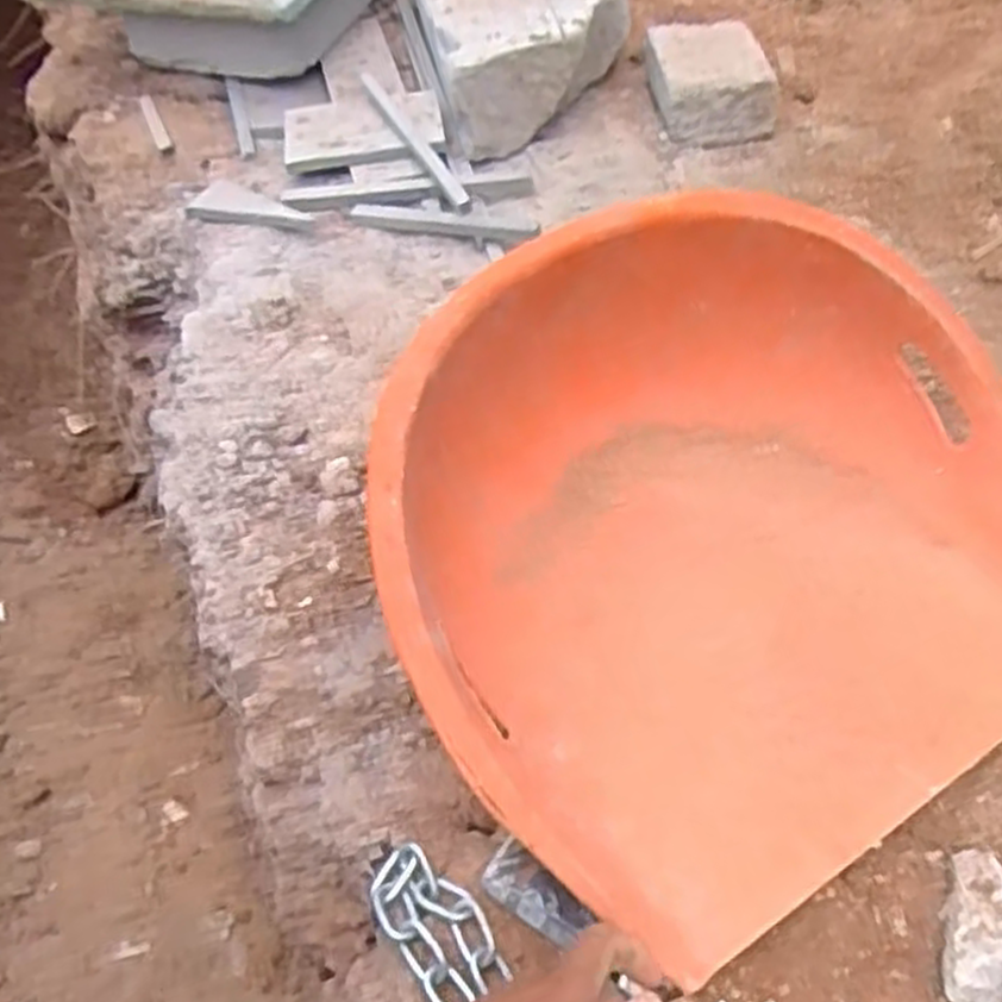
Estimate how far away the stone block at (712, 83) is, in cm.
93.8
